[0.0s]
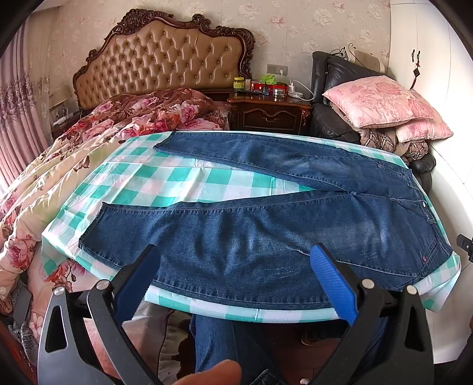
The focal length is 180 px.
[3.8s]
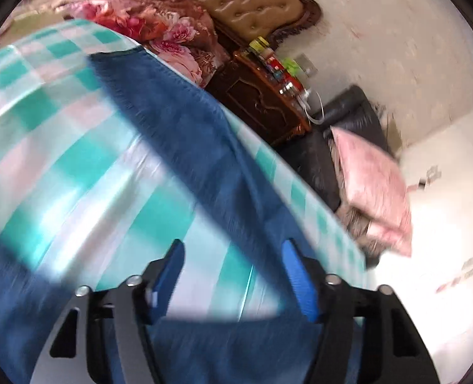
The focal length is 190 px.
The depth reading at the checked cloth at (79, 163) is 17cm.
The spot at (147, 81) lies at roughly 29cm from the camera.
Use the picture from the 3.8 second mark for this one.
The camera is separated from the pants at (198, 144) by 30cm.
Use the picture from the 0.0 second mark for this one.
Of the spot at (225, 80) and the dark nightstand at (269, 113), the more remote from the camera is the spot at (225, 80).
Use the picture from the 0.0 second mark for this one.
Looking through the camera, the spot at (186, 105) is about 108cm away.
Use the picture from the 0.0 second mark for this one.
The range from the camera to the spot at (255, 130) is 124cm.
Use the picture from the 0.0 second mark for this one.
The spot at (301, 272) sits 28cm from the camera.
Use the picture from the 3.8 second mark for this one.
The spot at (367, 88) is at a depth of 103cm.
